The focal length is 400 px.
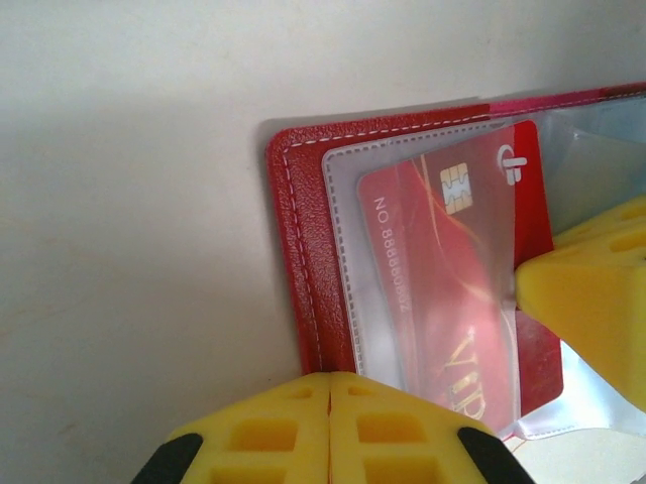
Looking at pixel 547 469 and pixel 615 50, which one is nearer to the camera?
pixel 615 50

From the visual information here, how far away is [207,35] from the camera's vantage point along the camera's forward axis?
6.5 centimetres

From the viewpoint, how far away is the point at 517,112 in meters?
0.095

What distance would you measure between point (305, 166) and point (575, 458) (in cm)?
15.2

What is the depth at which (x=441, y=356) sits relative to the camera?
0.094m

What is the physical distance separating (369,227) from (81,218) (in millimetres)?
51

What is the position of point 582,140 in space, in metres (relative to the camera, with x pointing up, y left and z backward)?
(0.027, -0.070, -0.106)

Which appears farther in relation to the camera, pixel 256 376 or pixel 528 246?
pixel 528 246

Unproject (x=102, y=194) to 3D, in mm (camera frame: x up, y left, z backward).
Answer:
(8, 35, -63)

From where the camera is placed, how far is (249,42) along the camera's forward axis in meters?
0.068

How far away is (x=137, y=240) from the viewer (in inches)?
2.61

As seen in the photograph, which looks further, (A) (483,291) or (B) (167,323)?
(A) (483,291)

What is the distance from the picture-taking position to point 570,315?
93mm

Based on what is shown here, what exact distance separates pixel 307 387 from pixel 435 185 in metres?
0.051

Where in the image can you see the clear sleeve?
(348, 253)

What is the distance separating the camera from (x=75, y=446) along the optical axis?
0.068 meters

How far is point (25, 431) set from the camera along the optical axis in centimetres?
6.5

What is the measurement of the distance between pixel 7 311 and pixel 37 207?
0.017 metres
